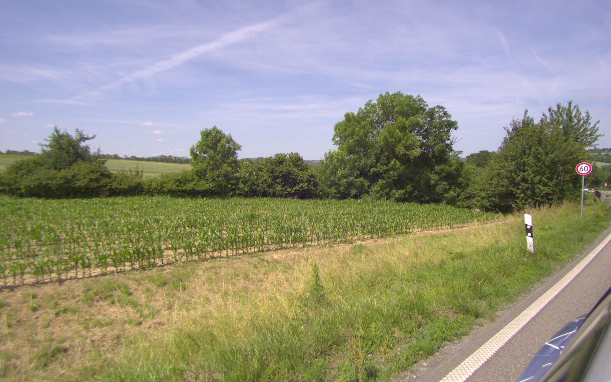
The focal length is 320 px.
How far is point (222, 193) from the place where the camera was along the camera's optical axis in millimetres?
27639

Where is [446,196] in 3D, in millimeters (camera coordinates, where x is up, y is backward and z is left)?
(-917, -33493, -15364)

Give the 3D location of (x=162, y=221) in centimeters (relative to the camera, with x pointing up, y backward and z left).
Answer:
(-147, -1418, 625)

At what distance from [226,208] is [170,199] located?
23.9ft

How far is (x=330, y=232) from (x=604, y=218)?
511 inches

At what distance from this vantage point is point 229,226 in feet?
45.3

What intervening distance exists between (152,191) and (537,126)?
3348 centimetres

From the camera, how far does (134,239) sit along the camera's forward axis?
32.3 ft

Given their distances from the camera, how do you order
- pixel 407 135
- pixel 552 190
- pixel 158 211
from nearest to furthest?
pixel 158 211
pixel 552 190
pixel 407 135

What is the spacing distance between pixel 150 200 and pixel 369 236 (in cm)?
1592

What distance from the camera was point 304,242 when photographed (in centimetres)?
1198

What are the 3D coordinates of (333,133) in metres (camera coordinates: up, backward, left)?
(5.64, -34.42, -3.49)

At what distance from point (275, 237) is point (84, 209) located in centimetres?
1047

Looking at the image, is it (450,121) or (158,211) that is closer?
(158,211)

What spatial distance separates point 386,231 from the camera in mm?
14394

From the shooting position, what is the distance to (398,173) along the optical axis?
3082 cm

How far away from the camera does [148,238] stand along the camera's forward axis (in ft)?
31.5

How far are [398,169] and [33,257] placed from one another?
28.7 meters

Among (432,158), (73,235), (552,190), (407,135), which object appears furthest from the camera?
(432,158)

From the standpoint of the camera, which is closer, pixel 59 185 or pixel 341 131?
pixel 59 185

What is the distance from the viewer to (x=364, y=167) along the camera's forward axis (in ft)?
103

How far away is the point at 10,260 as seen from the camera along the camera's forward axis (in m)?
8.22

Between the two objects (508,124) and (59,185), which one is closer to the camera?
(59,185)
